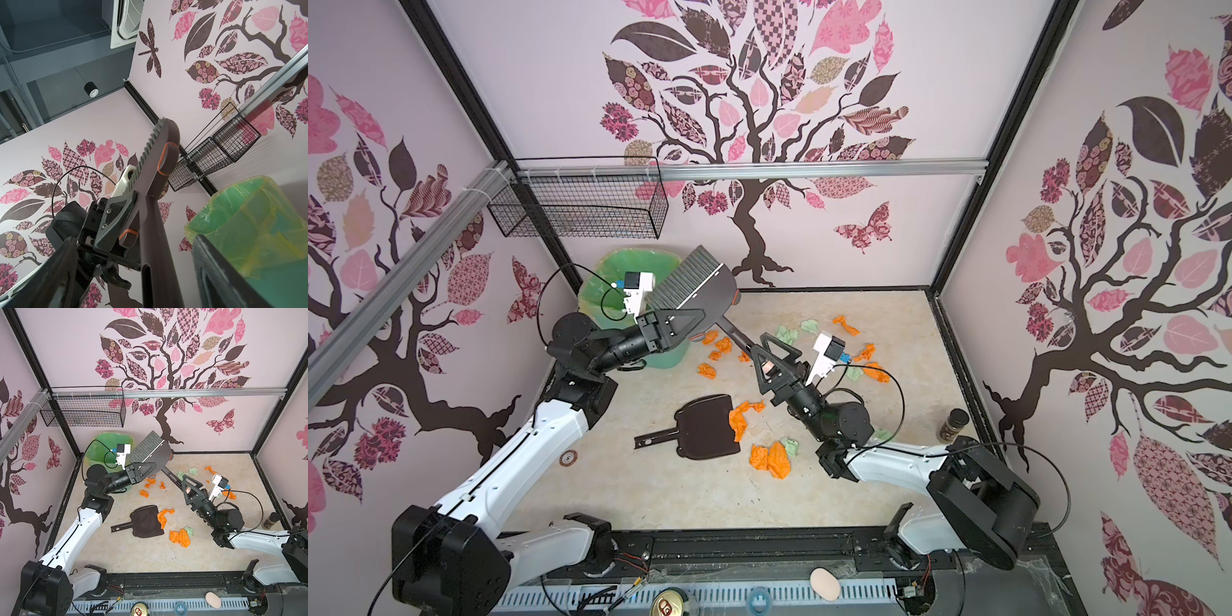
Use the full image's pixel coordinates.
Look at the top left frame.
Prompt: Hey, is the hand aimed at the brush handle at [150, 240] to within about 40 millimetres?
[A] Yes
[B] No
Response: [A] Yes

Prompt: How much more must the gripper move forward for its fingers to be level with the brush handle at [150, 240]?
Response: 1.7 centimetres

